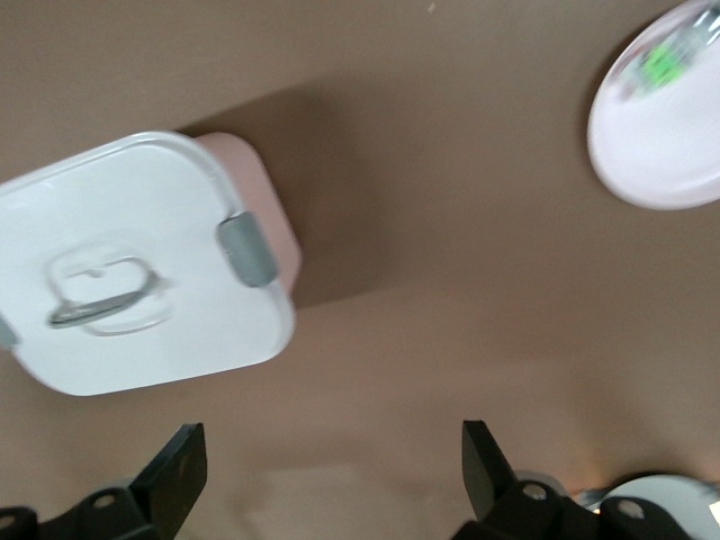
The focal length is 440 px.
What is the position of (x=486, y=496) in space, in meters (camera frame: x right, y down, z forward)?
(0.034, 0.062, 0.119)

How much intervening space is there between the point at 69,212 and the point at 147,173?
9.4 centimetres

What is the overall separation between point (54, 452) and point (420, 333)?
75.9cm

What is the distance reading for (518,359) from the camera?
1.893 feet

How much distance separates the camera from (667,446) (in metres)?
0.61

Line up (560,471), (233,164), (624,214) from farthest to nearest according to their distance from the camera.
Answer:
(560,471)
(624,214)
(233,164)

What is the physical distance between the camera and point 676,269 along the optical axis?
0.49m

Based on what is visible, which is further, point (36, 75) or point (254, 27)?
point (36, 75)

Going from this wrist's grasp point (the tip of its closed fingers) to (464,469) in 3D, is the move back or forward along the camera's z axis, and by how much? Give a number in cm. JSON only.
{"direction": "back", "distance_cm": 2.1}

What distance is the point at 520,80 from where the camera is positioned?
42.1 cm

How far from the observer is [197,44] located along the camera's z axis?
0.45m

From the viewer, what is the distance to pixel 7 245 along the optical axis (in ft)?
1.34

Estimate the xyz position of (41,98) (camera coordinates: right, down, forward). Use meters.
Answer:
(-0.369, -0.199, 0.495)

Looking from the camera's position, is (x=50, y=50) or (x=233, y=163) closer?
(x=233, y=163)

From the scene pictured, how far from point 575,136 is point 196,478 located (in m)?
0.45

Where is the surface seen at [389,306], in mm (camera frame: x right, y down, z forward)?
(35, 45, 565)

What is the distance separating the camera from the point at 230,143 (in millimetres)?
441

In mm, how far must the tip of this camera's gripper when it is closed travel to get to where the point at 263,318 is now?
255

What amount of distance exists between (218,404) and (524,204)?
546 millimetres

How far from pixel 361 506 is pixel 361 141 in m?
0.64

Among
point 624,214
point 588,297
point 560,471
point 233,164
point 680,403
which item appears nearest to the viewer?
point 233,164

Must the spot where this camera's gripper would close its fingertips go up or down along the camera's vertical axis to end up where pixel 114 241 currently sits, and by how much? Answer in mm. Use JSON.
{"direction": "up", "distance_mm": 87}

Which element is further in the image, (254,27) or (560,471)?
(560,471)

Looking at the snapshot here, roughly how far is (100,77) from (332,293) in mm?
360

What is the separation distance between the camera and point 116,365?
46.6 cm

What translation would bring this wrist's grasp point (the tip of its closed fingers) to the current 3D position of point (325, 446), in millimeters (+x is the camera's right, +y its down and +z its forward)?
(-49, 225, 546)

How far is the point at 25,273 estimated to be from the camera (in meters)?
0.42
